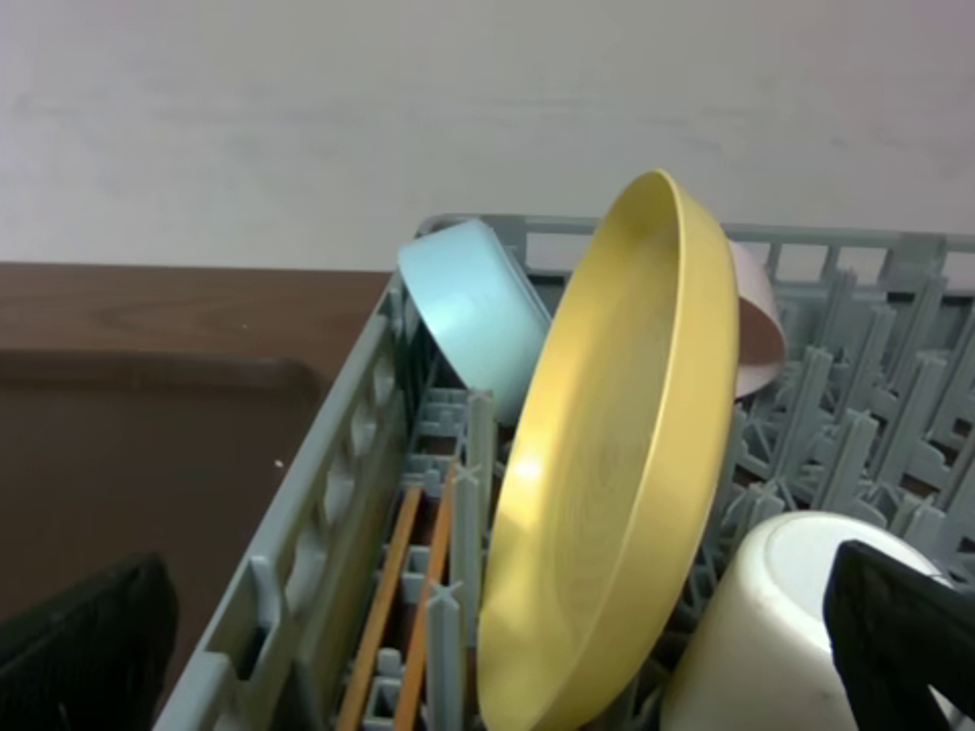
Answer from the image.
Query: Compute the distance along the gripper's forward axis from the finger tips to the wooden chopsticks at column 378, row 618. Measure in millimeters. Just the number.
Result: 127
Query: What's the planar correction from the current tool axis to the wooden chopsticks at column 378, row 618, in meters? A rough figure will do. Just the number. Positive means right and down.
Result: -0.04, 0.13
